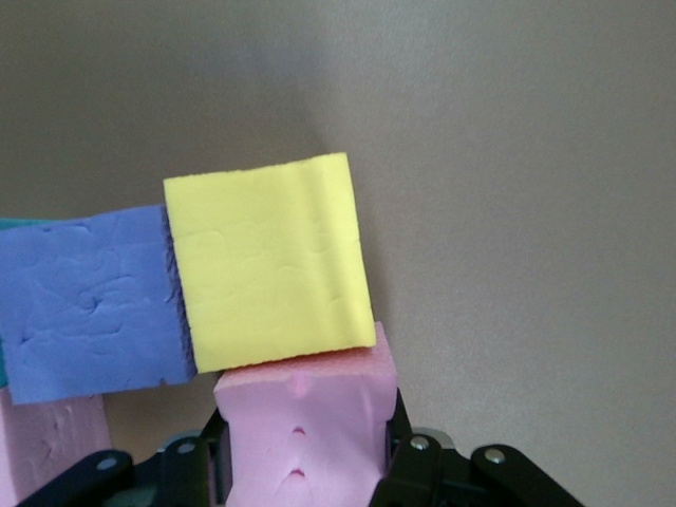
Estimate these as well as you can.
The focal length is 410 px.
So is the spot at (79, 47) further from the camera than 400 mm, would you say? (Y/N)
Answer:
N
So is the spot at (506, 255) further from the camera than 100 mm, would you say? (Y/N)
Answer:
Y
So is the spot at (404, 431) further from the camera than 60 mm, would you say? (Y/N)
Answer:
Y
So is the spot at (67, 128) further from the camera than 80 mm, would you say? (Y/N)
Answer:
Y
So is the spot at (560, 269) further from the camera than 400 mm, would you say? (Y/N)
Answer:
N
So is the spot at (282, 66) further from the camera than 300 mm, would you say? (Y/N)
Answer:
N
